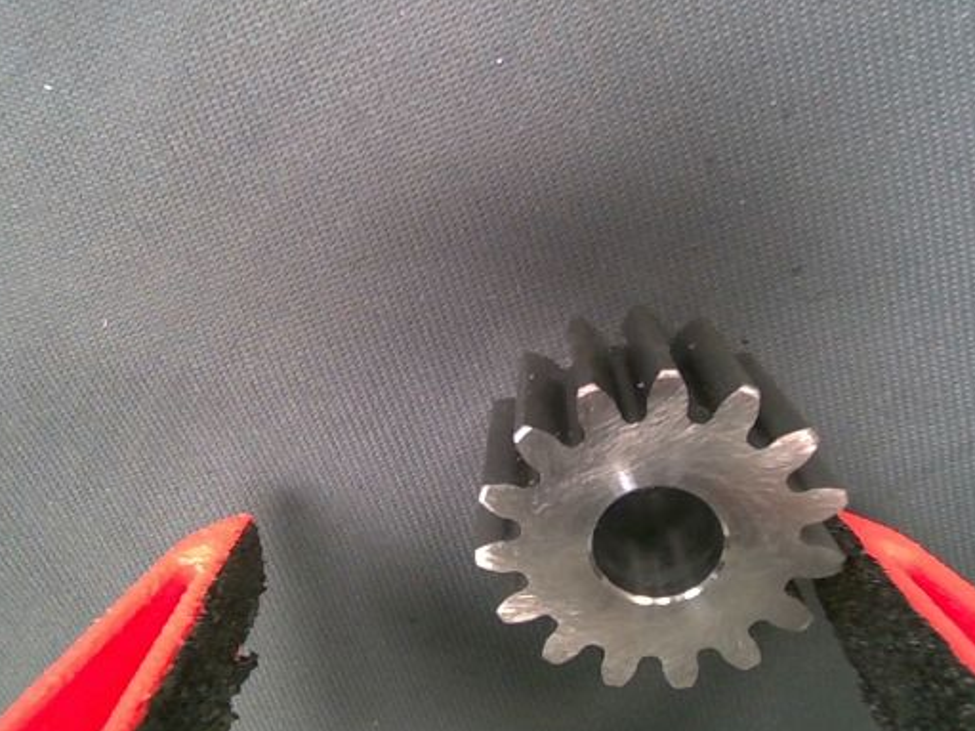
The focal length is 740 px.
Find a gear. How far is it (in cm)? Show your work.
Position in the image: (664, 537)
Endpoints: (519, 383), (754, 623)
Size in the image = √((754 − 519)² + (623 − 383)²) = 336 px
Real size ≈ 3.9 cm
Depth = focal length × real size / size in the image = 740 × 3.9 / 336 = 8.6 cm
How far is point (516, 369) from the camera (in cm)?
10.4
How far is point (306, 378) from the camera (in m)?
0.11
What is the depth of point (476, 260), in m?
0.10
